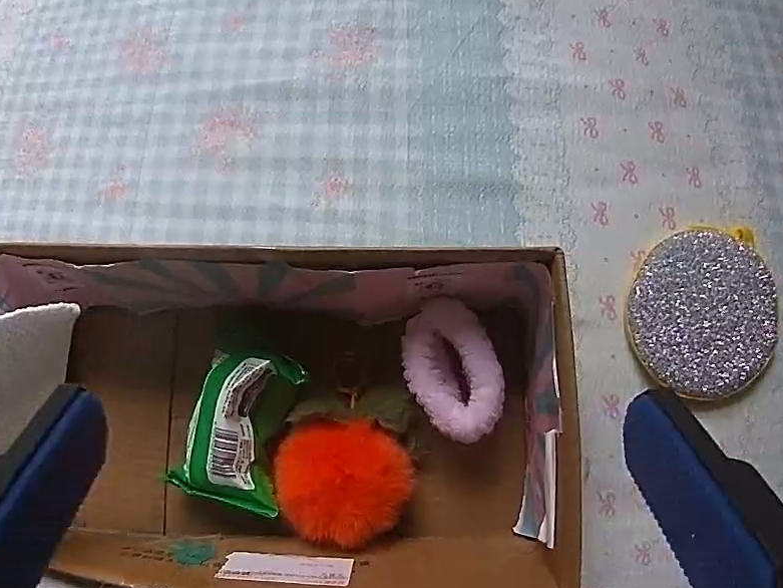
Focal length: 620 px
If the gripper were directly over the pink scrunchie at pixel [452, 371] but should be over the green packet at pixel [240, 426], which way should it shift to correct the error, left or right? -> Left.
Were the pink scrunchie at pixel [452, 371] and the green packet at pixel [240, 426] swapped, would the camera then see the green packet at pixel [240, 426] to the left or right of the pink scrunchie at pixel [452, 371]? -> Right.
